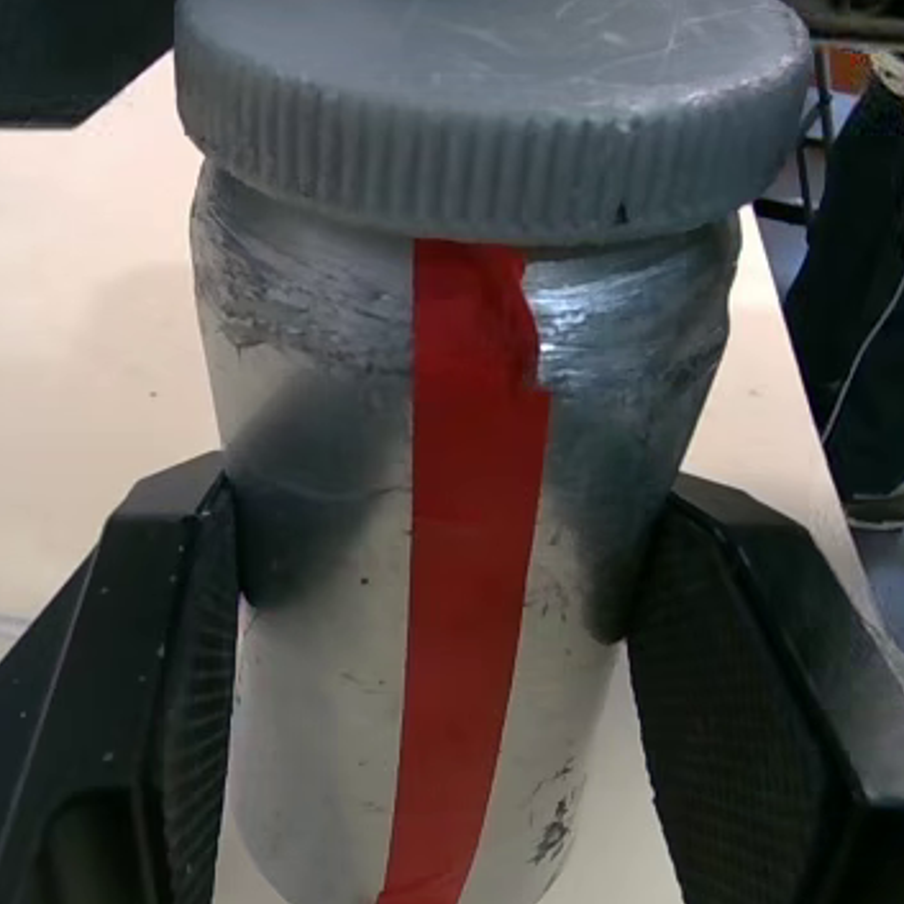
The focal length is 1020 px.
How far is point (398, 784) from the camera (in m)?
0.090
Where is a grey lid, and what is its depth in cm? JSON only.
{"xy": [469, 78], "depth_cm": 6.2}
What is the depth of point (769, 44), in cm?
6.8
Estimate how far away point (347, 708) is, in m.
0.087
